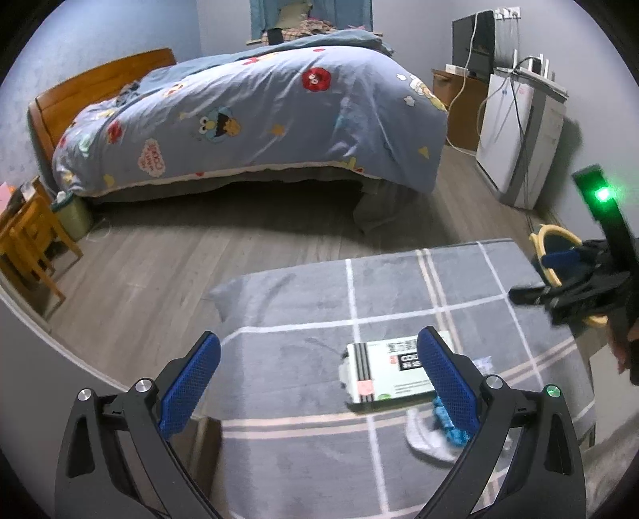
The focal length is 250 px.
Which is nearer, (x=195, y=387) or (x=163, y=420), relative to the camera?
(x=163, y=420)

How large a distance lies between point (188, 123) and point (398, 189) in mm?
711

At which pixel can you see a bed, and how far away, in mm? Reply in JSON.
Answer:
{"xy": [247, 119], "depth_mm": 595}

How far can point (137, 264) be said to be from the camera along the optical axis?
72.4 cm

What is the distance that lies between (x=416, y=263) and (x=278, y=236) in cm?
50.2

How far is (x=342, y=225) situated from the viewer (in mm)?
787

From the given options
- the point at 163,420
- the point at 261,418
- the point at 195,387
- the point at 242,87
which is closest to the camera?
the point at 163,420

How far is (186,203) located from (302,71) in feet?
2.468

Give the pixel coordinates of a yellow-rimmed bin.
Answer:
(553, 234)

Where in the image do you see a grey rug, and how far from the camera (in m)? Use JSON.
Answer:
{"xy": [280, 319], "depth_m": 0.311}

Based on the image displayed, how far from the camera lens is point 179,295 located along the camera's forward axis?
2.063ft

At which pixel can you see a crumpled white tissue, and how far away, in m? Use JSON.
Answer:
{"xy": [423, 438], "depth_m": 0.190}

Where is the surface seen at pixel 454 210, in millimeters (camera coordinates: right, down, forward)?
(515, -205, 831)

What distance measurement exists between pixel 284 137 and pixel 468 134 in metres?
1.299

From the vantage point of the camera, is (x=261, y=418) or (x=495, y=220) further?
(x=495, y=220)

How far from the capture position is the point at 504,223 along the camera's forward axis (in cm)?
77.8

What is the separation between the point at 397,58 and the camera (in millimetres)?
2063

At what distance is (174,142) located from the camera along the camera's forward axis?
0.659m

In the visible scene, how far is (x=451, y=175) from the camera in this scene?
3.360 ft

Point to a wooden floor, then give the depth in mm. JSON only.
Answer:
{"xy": [140, 271], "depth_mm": 701}

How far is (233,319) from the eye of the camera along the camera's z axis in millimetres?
317

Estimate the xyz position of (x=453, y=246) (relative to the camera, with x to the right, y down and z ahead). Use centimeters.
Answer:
(23.1, -3.1, 38.2)
